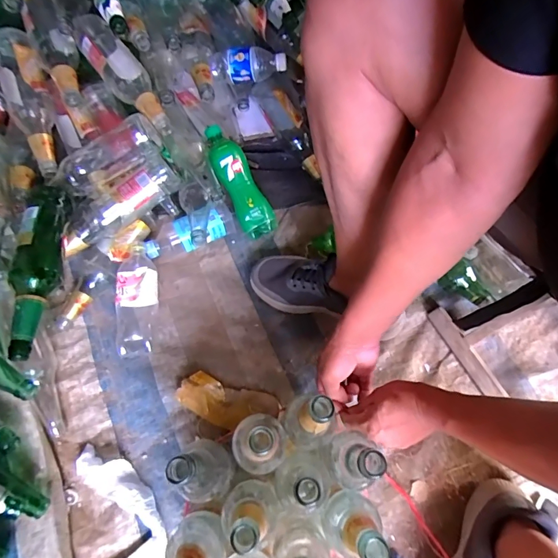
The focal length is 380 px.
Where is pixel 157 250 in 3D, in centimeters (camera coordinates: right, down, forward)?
(-22.4, -5.3, 71.5)

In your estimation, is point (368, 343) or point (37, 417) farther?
point (37, 417)

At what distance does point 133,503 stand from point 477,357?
1.951 ft

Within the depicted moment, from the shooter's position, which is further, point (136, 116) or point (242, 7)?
point (242, 7)

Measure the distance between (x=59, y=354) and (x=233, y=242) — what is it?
36.0cm

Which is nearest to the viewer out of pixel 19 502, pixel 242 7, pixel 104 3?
pixel 19 502

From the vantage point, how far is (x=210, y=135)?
2.312 ft

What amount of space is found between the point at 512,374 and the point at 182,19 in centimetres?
85.5

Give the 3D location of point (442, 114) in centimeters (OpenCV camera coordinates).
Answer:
(12.9, -13.1, 29.8)

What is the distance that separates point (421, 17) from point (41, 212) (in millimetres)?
579

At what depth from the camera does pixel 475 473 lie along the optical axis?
60.6 centimetres

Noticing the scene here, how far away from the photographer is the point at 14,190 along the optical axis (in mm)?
618

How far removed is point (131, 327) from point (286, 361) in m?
0.282

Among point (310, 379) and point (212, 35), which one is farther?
point (212, 35)

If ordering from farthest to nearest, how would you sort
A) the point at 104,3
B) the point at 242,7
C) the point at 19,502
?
the point at 242,7 > the point at 104,3 > the point at 19,502

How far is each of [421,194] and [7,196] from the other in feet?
2.050

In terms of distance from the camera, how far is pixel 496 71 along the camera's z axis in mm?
233

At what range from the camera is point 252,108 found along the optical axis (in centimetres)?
81.5

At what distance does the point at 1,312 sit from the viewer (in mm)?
637

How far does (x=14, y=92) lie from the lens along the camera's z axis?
0.662 m

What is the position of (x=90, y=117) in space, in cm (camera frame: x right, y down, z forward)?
(-33.2, -28.6, 67.2)

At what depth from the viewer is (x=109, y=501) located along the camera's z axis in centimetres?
58.7

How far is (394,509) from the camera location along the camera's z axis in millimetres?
588
